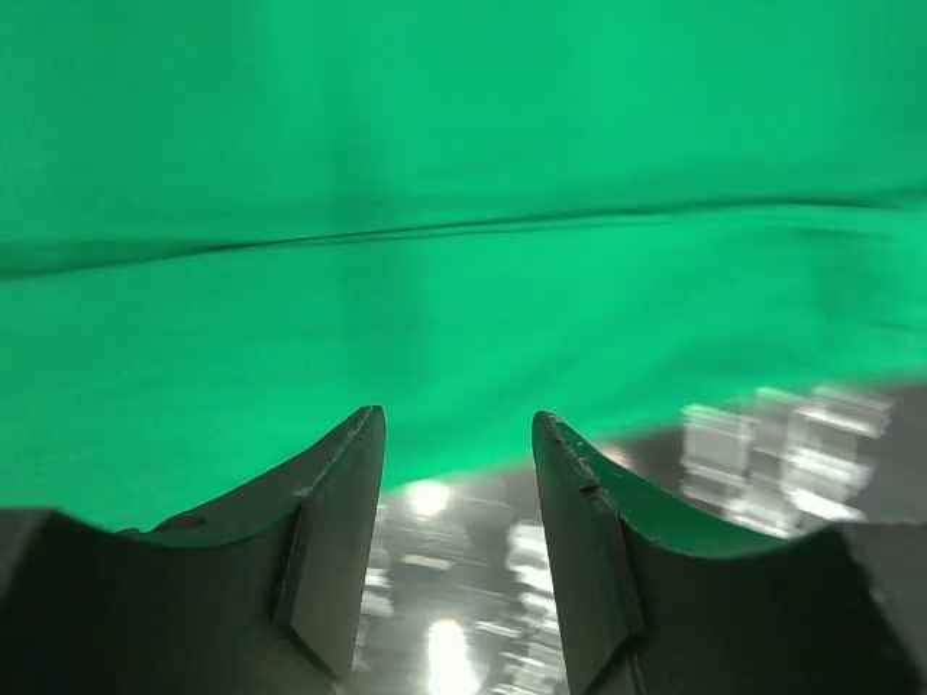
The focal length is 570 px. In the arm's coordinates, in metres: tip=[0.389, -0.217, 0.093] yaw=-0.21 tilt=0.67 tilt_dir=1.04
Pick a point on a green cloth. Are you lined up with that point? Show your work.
Green cloth: at (465, 216)
Going straight down, the gripper lands at: (410, 352)
Error right in the image ≈ 0.022 m
Error up in the image ≈ 0.053 m
Image right, in the arm's axes = (cos(yaw), sin(yaw)) = (cos(-0.21), sin(-0.21)) = (0.978, -0.208)
Image up, in the arm's axes = (-sin(yaw), cos(yaw)) = (0.208, 0.978)
Move = error right * image right + error up * image up = 0.022 * (0.978, -0.208) + 0.053 * (0.208, 0.978) = (0.033, 0.047) m
New position = tip + move = (0.389, -0.217) + (0.033, 0.047) = (0.422, -0.170) m
Length of the move = sqrt(0.033^2 + 0.047^2) = 0.057 m
Lined up (within 0.02 m)? 0.057 >= 0.02, so no
